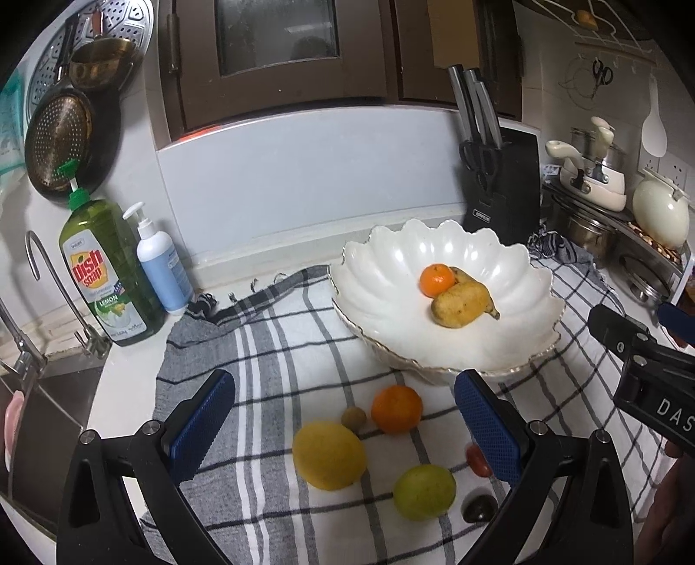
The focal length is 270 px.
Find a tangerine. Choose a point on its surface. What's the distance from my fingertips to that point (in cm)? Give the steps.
Where the fingertips would meet: pixel (343, 365), depth ≈ 13.1 cm
Tangerine: pixel (438, 280), depth ≈ 32.7 cm
Forward = object depth − fingertip depth = 32.7 − 13.1 = 19.6 cm
Right of the fingertips ≈ 12.0 cm
Down from the fingertips ≈ -5.3 cm
Straight-line distance = √(forward² + right² + down²) = √(19.6² + 12.0² + (-5.3)²) = 23.6 cm
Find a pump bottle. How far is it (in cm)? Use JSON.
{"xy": [163, 270], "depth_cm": 32.0}
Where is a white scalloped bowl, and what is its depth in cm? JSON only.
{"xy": [391, 270], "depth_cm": 38.3}
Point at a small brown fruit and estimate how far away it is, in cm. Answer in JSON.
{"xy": [353, 418], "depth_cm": 21.9}
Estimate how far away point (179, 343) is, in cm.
31.0
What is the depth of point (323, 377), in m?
0.274
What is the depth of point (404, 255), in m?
0.391
